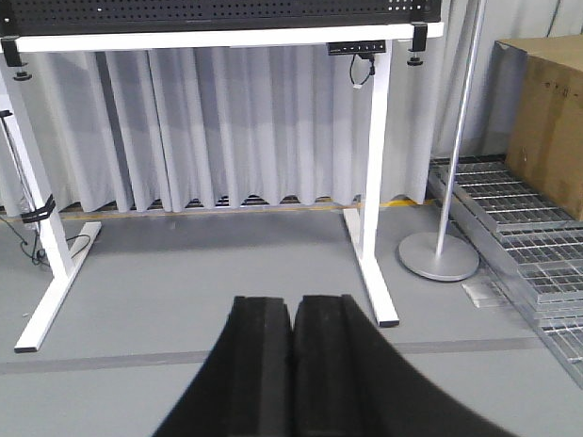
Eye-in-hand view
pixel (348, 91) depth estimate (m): 1.80
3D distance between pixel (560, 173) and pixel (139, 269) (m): 1.50
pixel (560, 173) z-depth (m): 1.59
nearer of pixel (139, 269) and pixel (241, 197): pixel (139, 269)
